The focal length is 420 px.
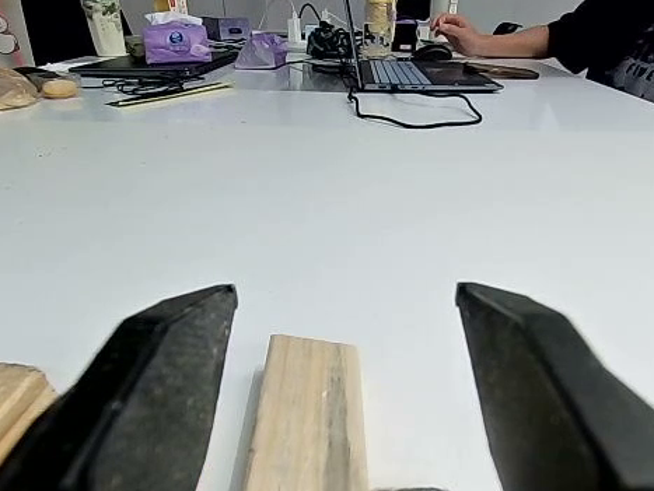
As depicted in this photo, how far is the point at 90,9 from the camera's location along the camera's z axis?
890 millimetres

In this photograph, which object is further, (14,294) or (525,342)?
(14,294)

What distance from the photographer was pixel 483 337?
0.266 feet

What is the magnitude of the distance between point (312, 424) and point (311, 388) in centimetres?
1.4

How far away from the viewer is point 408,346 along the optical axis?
17.1cm

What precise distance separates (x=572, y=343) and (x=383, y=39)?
3.160ft

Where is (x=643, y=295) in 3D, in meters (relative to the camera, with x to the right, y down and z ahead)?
(0.158, 0.025, 0.199)

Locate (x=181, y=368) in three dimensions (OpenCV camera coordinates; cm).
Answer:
(-2.5, 2.1, 7.4)

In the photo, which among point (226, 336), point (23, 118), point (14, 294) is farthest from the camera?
point (23, 118)

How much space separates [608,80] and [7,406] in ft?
3.390

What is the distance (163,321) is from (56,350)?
5.36 inches

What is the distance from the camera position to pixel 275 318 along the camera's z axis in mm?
191

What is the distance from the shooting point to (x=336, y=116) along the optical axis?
0.508 meters

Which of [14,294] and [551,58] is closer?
[14,294]

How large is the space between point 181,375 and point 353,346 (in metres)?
0.091

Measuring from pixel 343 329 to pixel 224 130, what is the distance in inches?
12.95

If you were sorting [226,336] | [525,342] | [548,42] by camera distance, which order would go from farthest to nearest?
[548,42] > [226,336] > [525,342]

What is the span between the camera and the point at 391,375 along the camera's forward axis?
15.8 cm

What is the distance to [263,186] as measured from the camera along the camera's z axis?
0.321 metres

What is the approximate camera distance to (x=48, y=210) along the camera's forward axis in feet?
0.954

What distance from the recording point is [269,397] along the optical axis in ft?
0.452

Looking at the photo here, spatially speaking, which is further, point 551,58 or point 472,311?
point 551,58

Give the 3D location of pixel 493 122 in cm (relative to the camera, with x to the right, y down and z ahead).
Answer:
(19.3, -14.3, 48.7)
